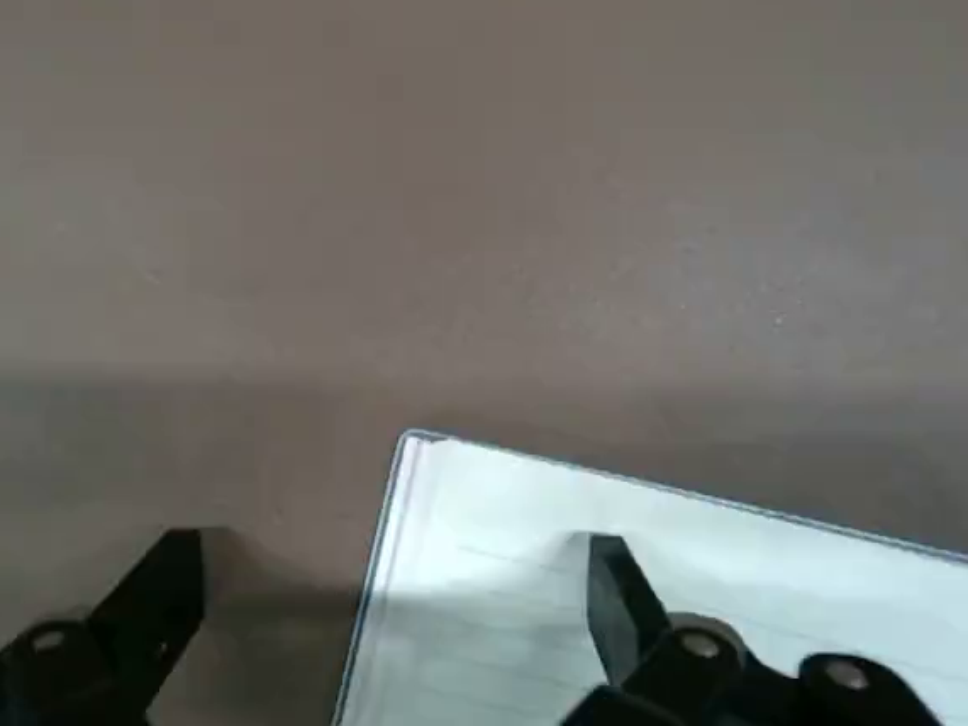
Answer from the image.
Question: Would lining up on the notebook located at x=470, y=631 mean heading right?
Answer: yes

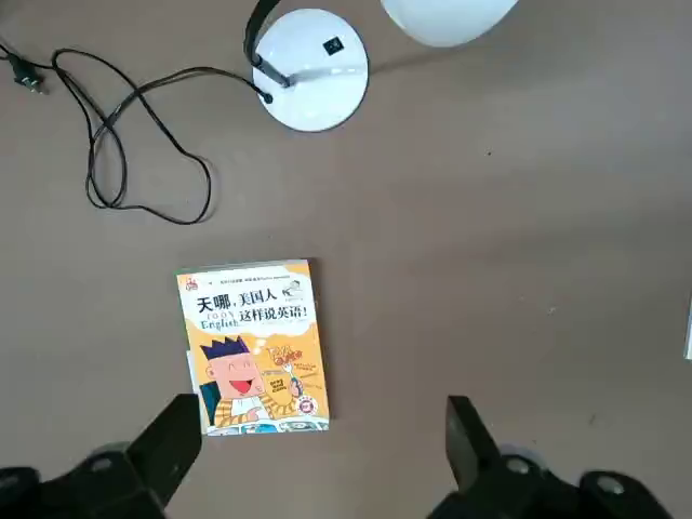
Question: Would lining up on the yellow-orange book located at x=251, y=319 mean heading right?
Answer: no

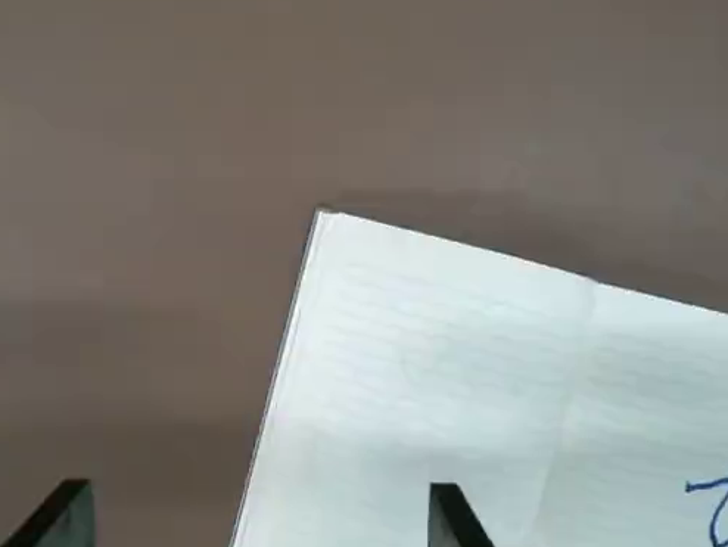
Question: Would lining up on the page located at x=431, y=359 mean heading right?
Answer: yes

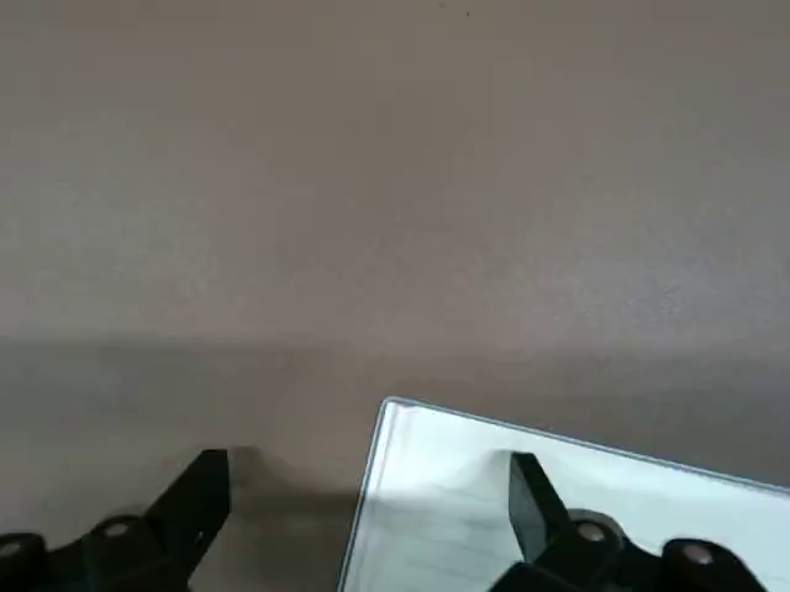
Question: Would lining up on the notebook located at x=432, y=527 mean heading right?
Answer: yes

